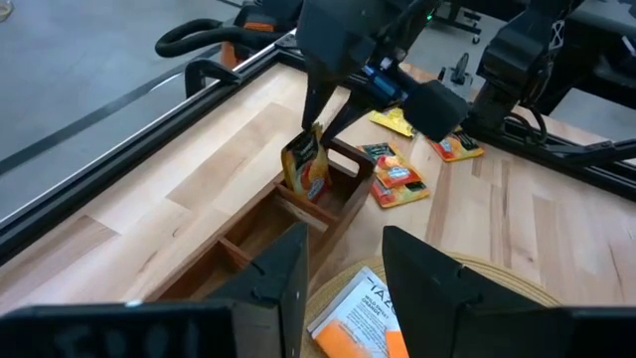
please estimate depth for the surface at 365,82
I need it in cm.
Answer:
25.3 cm
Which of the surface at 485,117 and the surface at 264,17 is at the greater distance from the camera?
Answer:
the surface at 264,17
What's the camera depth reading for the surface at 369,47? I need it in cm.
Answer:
19.4 cm
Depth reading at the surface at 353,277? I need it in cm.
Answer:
30.0 cm
